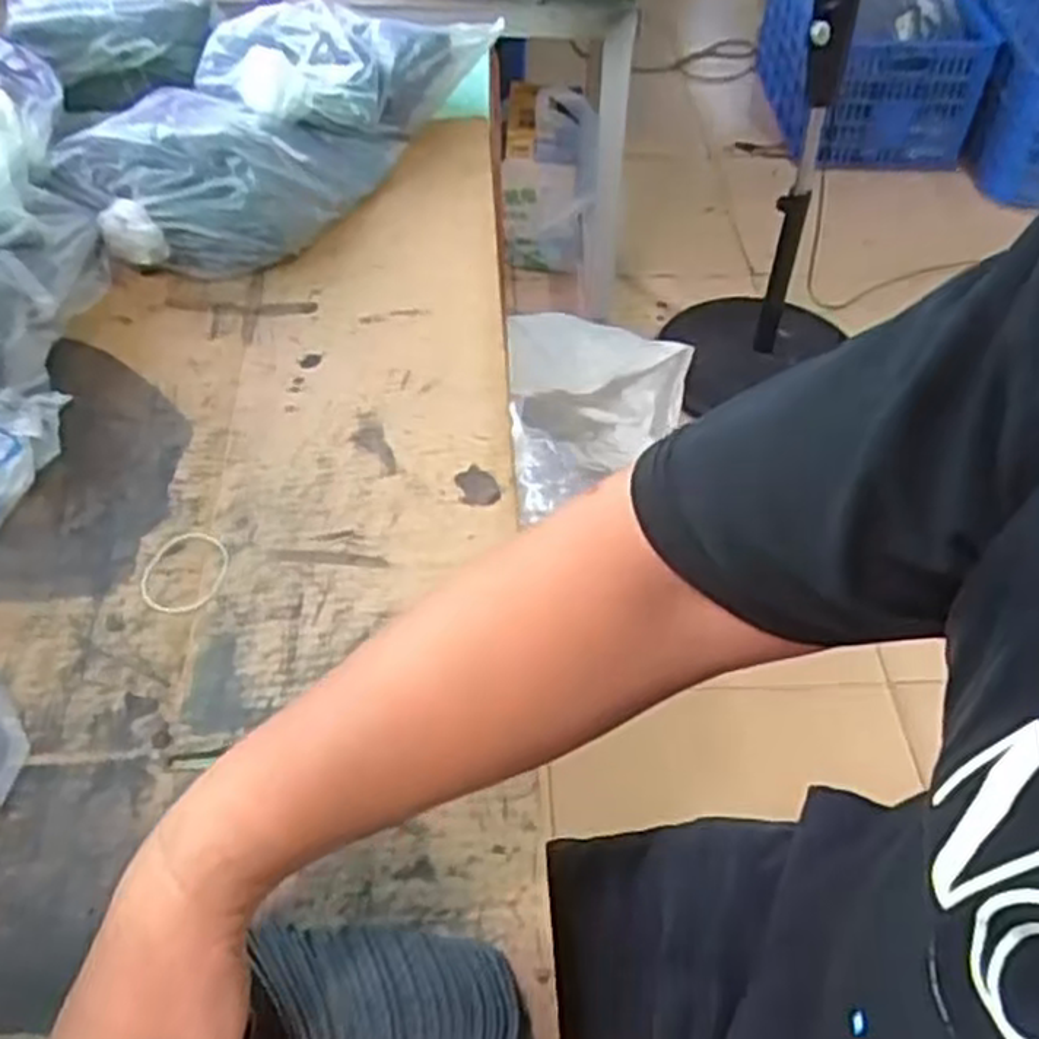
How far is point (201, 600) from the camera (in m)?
0.62
